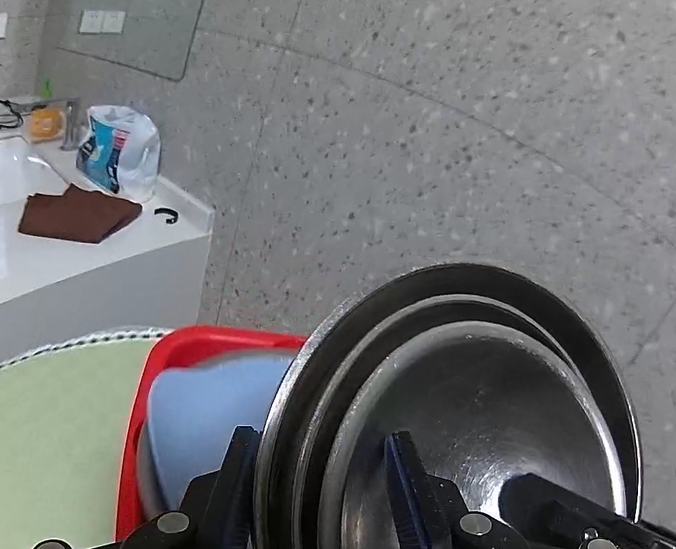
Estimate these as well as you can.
Camera distance of the surface at (x=568, y=235)? Reply in plain English.
Answer: About 38.7 centimetres from the camera.
Is the gap between the camera and the surface at (x=282, y=132) smaller than 42 centimetres? True or false?
Answer: false
Which of the surface at (x=7, y=530) and the surface at (x=503, y=205) is at the greater distance from the camera? Reply in plain English.
Answer: That's the surface at (x=503, y=205).
How far off is the surface at (x=423, y=96) from whoever took this picture? Reply in plain English.
Answer: Maybe 43.3 centimetres.
Is the distance from the camera to the surface at (x=55, y=324) smaller than the distance from the camera to the surface at (x=140, y=166)? True or false?
Answer: true
